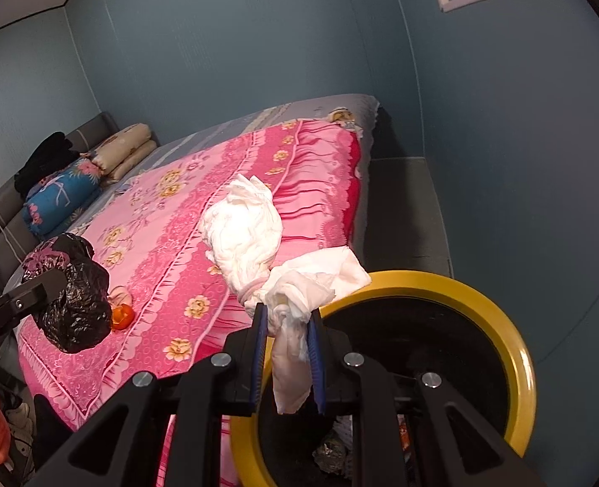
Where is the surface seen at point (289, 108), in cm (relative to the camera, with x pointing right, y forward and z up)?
(-5.3, 135.9, 78.9)

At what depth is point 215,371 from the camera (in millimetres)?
71

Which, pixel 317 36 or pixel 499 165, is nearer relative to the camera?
pixel 499 165

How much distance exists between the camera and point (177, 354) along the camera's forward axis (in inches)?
12.79

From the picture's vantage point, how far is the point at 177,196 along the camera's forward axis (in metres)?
0.756

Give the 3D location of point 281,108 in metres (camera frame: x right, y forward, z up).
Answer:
(-0.100, 1.402, 0.812)

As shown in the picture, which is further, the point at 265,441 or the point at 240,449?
the point at 265,441

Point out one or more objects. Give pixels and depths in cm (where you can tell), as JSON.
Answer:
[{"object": "yellow-rimmed bin", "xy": [512, 329]}, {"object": "knotted white tissue wad", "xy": [248, 236], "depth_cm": 14.4}]

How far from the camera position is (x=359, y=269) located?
0.141m

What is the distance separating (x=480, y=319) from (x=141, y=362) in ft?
1.506

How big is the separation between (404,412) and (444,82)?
3.250 ft

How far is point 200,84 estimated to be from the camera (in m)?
1.505

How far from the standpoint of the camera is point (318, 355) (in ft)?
0.277

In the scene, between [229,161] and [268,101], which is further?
[268,101]

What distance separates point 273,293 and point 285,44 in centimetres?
163.6

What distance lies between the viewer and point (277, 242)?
0.146 metres

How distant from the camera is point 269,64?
132.9cm

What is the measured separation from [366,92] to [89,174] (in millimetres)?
1866
